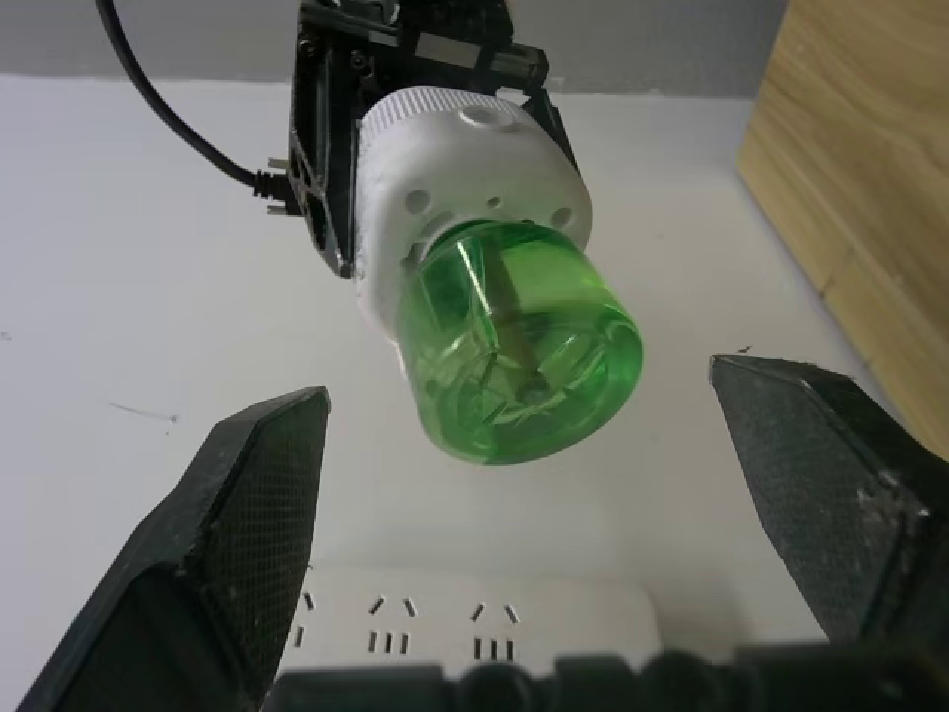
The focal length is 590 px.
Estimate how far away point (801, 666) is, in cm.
5.1
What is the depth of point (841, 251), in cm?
31.7
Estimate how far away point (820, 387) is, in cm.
7.7
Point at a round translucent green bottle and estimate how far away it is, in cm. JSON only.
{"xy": [493, 303], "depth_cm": 10.6}
